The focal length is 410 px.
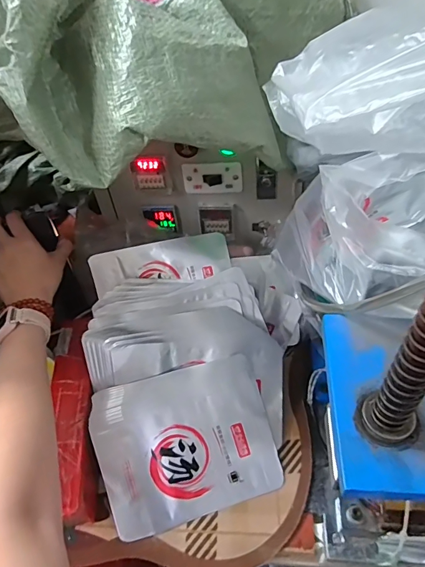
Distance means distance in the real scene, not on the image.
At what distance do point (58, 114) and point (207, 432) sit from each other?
1.104ft

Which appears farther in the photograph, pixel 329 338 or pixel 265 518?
pixel 265 518

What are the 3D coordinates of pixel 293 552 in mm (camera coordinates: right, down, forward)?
(80, 265, 398)

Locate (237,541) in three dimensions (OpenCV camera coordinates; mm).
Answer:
(25, 259, 406)

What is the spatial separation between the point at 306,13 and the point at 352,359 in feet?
1.054

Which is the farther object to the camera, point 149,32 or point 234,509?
point 234,509

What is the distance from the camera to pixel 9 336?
1.322ft

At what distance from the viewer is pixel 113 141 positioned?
300mm

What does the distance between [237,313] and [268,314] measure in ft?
0.206

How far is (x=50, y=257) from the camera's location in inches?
19.20

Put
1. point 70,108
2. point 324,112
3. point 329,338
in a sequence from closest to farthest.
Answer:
point 324,112
point 329,338
point 70,108

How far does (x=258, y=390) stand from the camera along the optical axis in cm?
45.7

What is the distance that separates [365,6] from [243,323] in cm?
36.3

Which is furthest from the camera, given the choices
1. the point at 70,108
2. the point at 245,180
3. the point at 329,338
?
the point at 245,180

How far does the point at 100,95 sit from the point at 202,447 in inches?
13.75

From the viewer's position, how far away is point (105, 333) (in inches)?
18.48

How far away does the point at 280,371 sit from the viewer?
0.472 meters

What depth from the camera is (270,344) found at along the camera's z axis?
18.76 inches

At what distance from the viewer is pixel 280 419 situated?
0.464 m

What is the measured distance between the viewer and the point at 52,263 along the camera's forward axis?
19.11 inches

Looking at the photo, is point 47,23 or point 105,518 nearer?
point 47,23

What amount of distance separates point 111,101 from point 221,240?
0.256 metres

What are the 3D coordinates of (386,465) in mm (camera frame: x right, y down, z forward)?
(98, 103, 229)
